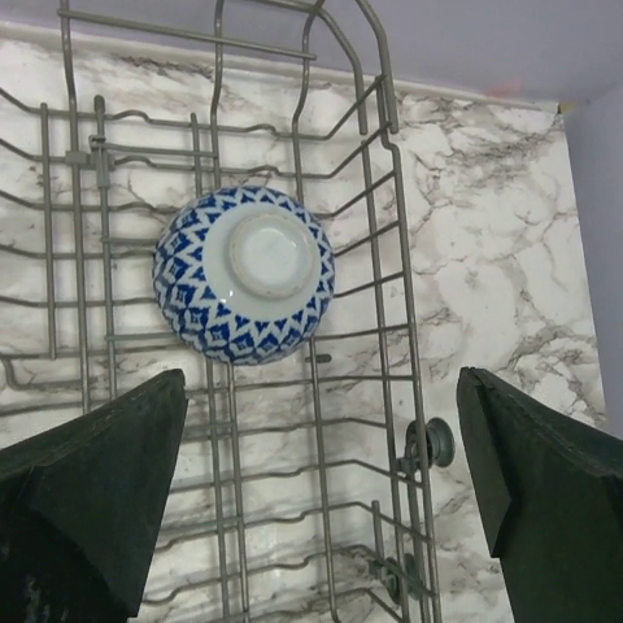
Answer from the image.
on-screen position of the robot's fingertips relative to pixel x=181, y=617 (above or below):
Above
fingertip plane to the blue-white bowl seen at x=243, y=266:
4.6 inches
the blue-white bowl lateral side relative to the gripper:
Left
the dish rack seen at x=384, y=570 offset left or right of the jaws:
Right by 1.3 inches
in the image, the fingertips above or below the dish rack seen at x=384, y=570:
Above
